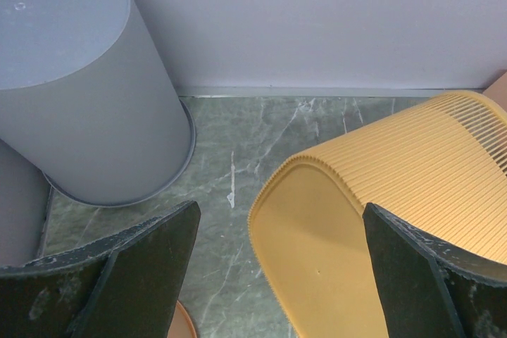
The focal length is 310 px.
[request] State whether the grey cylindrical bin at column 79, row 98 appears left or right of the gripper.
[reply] Left.
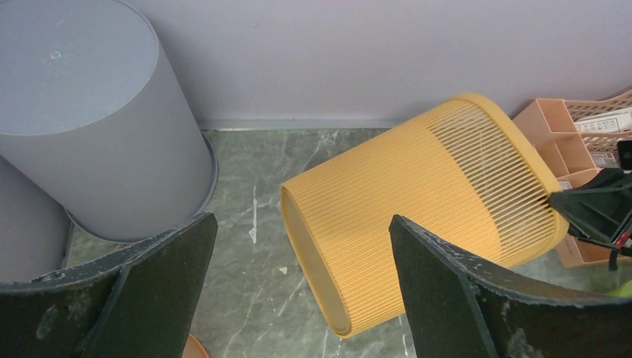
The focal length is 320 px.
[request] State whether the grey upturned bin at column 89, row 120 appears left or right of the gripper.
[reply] Left.
